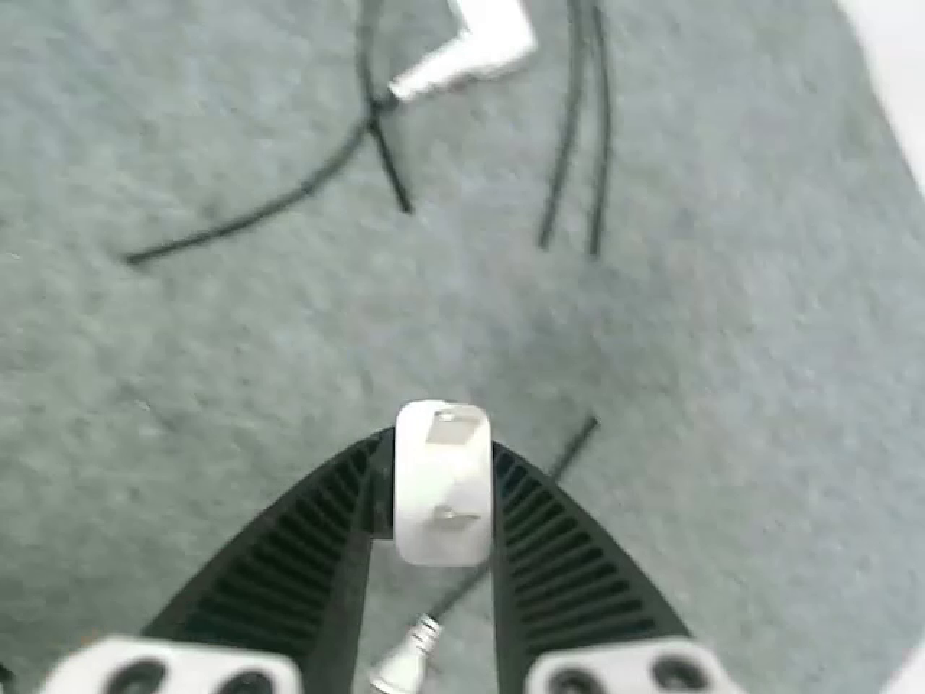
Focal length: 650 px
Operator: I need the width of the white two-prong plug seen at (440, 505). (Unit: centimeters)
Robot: 1.8 centimeters
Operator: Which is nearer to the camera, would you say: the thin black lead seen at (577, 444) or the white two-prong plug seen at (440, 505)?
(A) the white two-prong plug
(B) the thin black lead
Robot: A
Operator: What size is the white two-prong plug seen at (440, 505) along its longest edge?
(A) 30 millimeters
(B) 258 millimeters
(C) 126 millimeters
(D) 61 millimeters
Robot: A
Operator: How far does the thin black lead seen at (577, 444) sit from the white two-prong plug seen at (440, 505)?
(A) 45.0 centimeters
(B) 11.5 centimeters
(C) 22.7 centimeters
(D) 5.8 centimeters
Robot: C
